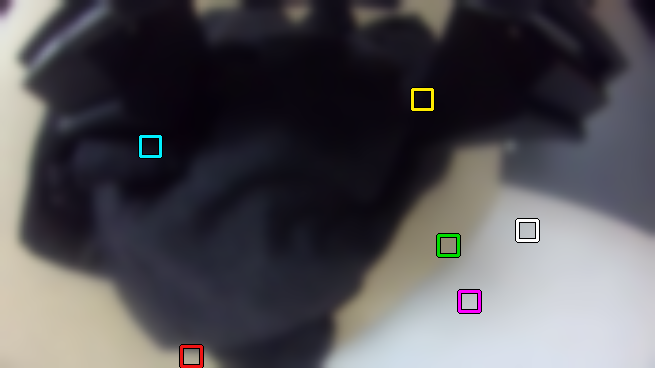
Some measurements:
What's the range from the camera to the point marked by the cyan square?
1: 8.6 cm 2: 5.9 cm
2
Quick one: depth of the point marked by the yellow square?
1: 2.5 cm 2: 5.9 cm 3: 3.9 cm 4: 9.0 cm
4
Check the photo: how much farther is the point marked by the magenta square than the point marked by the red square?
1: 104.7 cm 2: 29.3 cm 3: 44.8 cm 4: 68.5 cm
2
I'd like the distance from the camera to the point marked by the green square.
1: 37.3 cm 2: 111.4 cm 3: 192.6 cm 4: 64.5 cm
1
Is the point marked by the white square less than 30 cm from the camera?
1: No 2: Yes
1
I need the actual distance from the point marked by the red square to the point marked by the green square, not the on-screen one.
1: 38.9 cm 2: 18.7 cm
1
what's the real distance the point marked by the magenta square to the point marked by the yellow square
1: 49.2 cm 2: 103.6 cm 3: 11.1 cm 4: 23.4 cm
1
